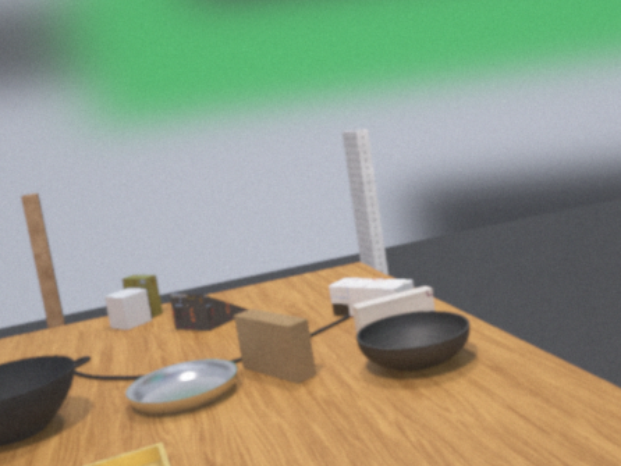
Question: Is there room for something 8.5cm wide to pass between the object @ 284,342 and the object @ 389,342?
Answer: no

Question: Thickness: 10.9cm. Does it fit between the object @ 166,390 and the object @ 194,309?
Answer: yes

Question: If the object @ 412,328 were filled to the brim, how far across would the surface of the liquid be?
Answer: around 10.6cm

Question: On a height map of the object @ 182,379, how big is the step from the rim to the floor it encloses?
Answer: around 1.5cm

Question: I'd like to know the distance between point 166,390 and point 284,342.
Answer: around 13.4cm

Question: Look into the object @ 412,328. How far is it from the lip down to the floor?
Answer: around 3.1cm

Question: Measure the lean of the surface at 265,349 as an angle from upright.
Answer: around 0 degrees

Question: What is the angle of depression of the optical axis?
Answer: around 9 degrees

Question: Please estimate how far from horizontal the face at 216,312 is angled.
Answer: around 90 degrees

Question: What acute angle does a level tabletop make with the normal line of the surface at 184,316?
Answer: around 0 degrees

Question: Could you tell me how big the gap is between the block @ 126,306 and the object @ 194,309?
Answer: around 7.5cm

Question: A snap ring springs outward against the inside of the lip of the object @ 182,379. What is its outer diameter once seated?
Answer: around 10.2cm

